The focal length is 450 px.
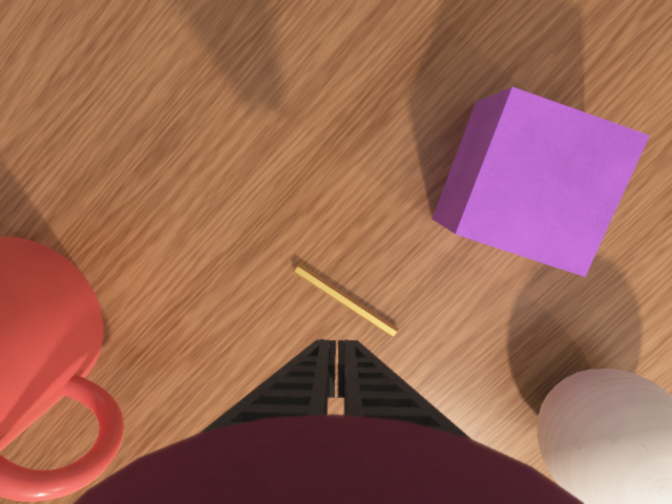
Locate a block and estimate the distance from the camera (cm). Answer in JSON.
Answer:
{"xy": [538, 179], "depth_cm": 16.7}

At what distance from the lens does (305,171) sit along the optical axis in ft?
0.686

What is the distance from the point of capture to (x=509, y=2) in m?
0.194

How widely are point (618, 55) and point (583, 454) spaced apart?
0.172m

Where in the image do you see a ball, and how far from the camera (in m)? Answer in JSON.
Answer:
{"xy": [608, 438], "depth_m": 0.177}

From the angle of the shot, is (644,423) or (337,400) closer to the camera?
(644,423)

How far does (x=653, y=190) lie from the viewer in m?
0.210

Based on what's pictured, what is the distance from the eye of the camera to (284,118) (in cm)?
20.4

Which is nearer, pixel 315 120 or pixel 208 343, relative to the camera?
pixel 315 120

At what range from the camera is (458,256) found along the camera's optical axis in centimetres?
21.7

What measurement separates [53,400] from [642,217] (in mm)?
282

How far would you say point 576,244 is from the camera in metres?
0.172

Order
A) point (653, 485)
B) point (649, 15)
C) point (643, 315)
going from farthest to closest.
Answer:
1. point (643, 315)
2. point (649, 15)
3. point (653, 485)

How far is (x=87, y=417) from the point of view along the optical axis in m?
0.235

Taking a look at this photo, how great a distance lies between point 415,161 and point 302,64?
0.067 m

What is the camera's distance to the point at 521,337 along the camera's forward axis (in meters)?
0.225

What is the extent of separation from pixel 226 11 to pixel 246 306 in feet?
0.442

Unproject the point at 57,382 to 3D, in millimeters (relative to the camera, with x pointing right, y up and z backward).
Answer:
(-119, -56, -191)

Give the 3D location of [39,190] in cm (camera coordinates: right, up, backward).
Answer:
(-14.0, 2.9, -21.1)
